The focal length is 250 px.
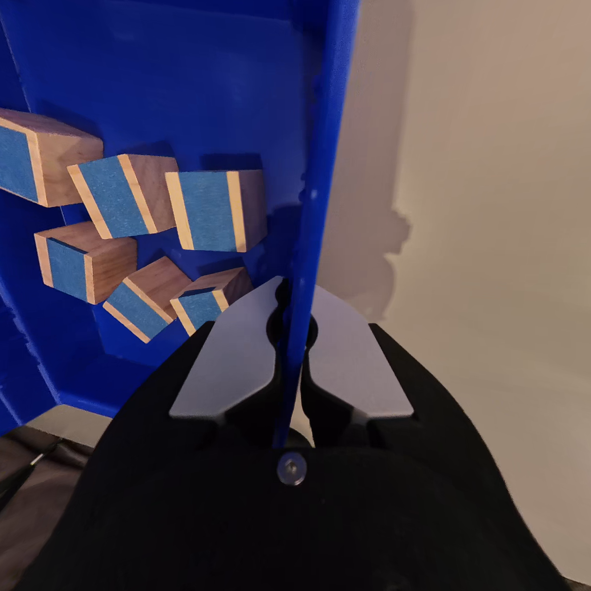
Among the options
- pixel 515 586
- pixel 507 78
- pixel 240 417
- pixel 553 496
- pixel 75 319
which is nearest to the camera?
pixel 515 586

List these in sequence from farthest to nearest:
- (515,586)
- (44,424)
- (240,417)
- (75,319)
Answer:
(44,424), (75,319), (240,417), (515,586)

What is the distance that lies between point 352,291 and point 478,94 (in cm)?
11.8

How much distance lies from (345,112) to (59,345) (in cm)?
26.5

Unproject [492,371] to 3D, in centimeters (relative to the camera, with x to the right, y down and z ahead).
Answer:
(14.5, 5.6, 18.3)

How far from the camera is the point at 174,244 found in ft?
0.574

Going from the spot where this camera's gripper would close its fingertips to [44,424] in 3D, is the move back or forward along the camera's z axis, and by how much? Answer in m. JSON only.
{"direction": "forward", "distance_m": 0.224}

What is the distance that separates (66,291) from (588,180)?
304mm

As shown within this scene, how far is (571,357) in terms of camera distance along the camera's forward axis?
6.54 inches

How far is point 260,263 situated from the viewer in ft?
0.560

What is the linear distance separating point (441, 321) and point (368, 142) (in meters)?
0.125

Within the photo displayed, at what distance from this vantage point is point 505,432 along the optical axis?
0.678 feet

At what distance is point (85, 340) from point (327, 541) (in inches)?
10.30

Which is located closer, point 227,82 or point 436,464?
point 436,464

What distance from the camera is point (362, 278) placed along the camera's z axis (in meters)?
0.169

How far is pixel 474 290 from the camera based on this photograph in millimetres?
158

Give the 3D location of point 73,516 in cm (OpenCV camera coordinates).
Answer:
(-4.2, 4.2, 4.7)

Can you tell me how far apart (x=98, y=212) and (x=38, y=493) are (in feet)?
1.586

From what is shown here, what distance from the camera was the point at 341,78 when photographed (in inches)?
2.20

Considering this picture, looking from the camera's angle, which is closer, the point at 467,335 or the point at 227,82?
the point at 227,82

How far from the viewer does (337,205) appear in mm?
151

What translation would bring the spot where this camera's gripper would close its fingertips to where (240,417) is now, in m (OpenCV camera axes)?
(-0.014, 0.039, -0.079)

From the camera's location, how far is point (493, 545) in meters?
0.041

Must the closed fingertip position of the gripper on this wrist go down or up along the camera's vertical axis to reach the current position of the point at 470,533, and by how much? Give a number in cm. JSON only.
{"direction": "down", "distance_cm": 4.6}

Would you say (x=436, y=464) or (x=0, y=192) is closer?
(x=436, y=464)

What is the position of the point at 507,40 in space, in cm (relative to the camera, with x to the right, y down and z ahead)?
(9.2, -11.0, 10.7)

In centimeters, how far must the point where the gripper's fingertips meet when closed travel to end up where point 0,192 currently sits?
18.5
